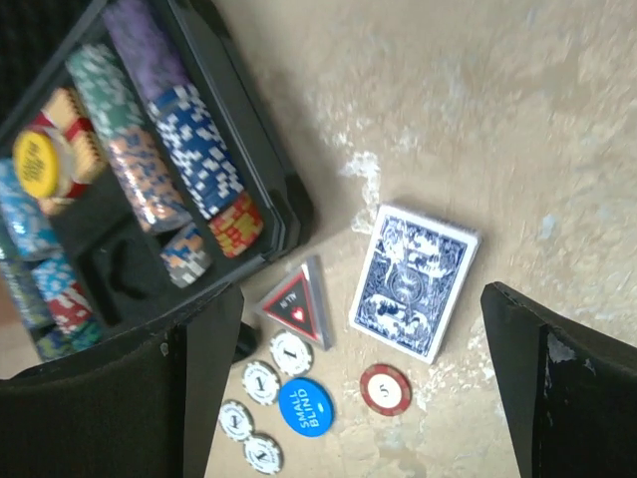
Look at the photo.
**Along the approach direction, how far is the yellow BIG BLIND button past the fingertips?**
Approx. 0.175 m.

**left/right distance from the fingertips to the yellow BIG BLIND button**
Left 0.248 m.

